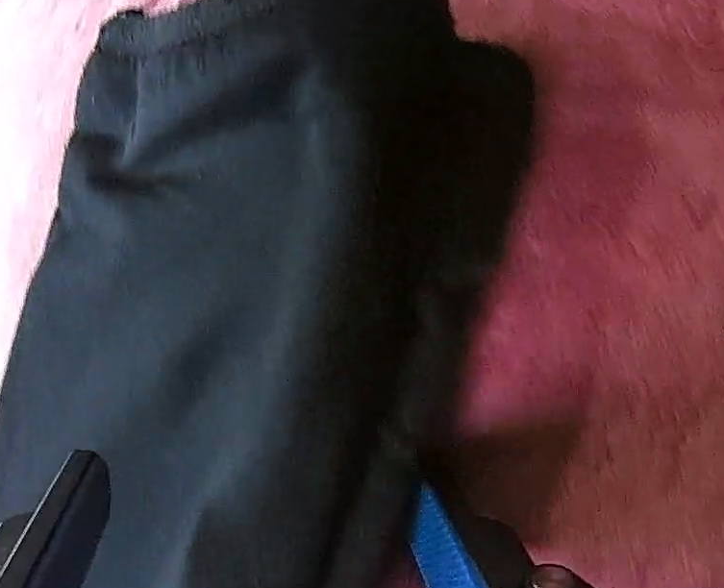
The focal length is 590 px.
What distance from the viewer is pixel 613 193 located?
0.096 meters

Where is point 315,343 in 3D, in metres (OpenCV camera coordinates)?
(-0.009, 0.009, 0.111)

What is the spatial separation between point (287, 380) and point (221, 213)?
53 millimetres

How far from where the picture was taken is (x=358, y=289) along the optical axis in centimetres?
11.2

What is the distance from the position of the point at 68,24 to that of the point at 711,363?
14.80 inches

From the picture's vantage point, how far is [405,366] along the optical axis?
0.376 ft

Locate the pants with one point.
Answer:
(258,259)

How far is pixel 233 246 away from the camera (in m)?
0.138

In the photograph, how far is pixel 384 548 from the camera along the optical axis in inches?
4.29

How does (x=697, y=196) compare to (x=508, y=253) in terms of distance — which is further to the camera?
(x=508, y=253)

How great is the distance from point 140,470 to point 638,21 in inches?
6.24

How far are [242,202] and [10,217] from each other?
0.261 meters

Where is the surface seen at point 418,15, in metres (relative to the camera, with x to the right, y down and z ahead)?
(0.014, -0.058, 0.115)

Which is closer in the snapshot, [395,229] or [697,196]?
[697,196]

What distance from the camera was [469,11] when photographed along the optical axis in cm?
12.2

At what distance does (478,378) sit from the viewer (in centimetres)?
10.8

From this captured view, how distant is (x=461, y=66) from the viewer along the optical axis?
4.72 inches

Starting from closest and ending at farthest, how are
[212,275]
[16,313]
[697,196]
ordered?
[697,196] → [212,275] → [16,313]
